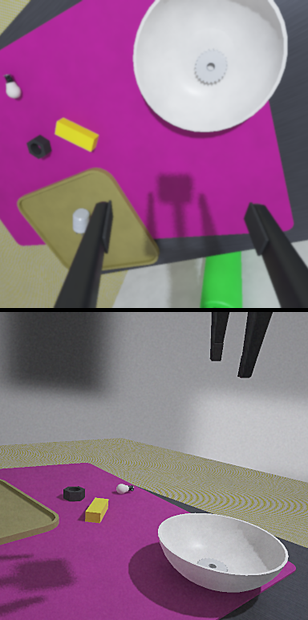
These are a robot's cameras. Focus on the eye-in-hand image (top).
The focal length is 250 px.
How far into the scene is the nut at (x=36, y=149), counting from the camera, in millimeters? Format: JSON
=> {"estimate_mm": 482}
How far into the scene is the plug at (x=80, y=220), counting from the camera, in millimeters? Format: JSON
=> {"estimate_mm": 504}
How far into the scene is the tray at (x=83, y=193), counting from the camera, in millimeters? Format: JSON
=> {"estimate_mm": 511}
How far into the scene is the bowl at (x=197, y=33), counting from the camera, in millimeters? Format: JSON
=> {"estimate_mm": 319}
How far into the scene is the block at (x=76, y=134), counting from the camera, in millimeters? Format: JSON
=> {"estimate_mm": 425}
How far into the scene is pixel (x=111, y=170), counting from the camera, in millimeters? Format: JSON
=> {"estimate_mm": 465}
